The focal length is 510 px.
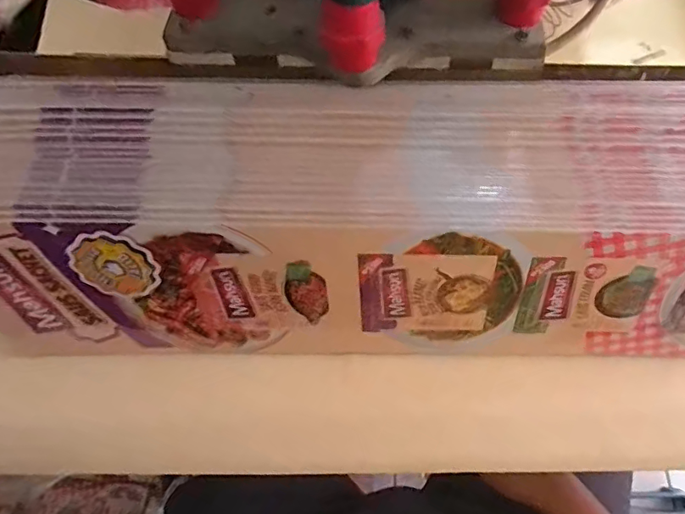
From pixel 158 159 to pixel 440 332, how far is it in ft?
0.713

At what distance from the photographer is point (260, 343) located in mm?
385

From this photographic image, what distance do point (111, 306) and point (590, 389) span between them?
0.350m

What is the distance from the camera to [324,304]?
350 millimetres

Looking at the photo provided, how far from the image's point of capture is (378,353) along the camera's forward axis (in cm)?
38.2

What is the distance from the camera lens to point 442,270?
1.037 feet

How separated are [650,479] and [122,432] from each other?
3.619 ft

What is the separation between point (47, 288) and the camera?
361 mm

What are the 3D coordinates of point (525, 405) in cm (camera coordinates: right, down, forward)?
(14.0, 11.3, 36.8)

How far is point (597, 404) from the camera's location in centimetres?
35.8

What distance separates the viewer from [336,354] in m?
0.390

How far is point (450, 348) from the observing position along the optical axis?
371mm

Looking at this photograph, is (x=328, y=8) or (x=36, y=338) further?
(x=36, y=338)

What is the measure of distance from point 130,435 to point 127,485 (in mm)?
620

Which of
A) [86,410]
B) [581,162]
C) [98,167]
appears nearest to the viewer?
[581,162]

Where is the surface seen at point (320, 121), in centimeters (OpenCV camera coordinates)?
(-1.2, -8.6, 32.9)

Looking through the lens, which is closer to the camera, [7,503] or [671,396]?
[671,396]

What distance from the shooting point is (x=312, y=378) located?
40.0 cm

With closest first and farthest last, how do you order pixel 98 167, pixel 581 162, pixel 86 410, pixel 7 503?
1. pixel 581 162
2. pixel 98 167
3. pixel 86 410
4. pixel 7 503

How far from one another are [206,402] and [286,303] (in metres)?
0.132

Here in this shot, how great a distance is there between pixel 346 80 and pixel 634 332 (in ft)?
0.885

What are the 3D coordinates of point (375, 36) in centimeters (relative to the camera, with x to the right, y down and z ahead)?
(2.1, -13.4, 30.8)

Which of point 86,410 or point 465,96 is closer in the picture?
point 465,96
